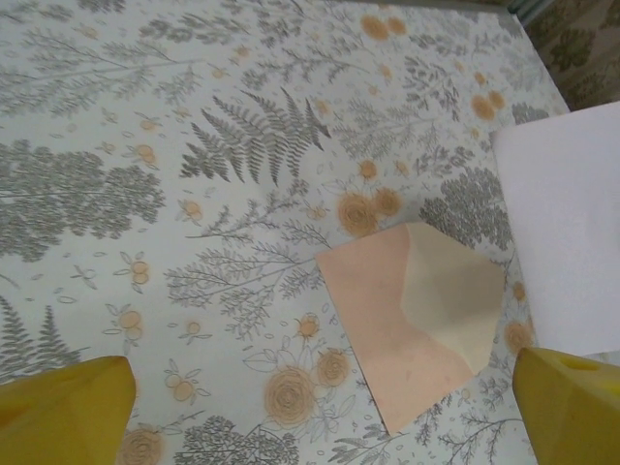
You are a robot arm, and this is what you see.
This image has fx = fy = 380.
Input: Work out how far the gripper fingertips are from the floral cloth located at <195, 145>. In centimeters, please. No need to be exact. Digits only.
Output: 27
